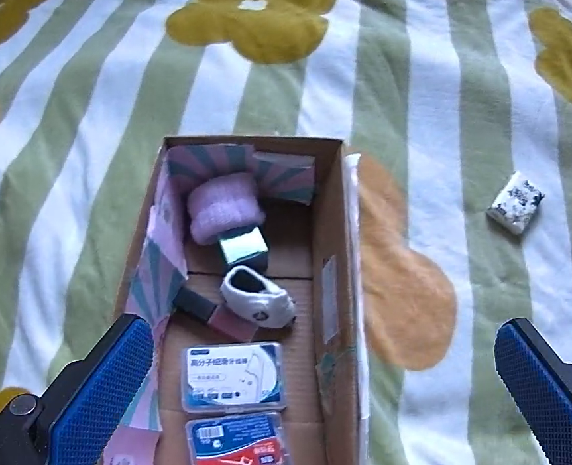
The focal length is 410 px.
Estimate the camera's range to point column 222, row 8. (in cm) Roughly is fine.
54 cm
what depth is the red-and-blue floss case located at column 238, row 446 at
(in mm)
286 mm
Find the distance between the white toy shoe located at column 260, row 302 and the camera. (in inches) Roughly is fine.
14 in
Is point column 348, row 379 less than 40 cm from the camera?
yep
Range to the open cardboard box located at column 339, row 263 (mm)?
304 mm
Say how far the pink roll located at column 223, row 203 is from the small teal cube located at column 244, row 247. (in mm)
45 mm
